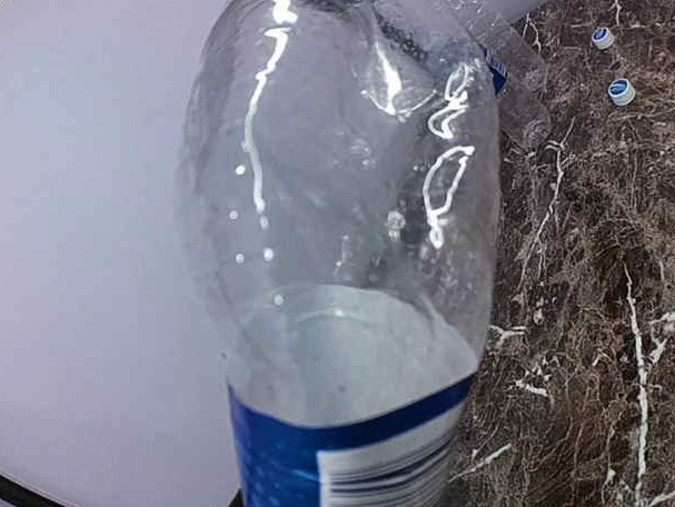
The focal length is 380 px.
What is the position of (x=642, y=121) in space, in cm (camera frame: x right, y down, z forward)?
(31.9, -13.6, 29.3)

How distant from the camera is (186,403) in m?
0.547

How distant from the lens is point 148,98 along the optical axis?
571mm

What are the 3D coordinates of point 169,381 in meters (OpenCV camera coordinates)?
(-0.265, 0.204, 0.541)

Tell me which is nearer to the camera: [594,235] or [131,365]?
[594,235]

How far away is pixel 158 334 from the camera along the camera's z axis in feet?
1.787

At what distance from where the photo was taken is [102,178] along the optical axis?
528 mm

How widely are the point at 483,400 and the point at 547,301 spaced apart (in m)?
0.115

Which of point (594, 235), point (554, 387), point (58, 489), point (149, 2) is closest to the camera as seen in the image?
point (554, 387)

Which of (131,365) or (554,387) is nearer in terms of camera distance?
(554,387)

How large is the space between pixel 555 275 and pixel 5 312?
742 mm

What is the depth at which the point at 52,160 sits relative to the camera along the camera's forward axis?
48.9 cm

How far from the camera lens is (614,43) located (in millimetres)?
358

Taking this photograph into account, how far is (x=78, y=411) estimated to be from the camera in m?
0.466

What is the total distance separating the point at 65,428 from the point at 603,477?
68.2cm

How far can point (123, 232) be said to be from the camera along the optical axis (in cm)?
53.8

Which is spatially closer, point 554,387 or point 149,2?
point 554,387

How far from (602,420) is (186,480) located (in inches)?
23.58

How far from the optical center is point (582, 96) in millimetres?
388

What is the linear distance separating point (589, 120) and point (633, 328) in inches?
10.16

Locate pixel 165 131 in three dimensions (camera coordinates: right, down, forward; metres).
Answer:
(-0.293, -0.208, 0.582)

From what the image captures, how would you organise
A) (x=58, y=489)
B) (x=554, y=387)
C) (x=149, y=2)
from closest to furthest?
(x=554, y=387) < (x=58, y=489) < (x=149, y=2)

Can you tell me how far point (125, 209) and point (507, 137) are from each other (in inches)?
23.45
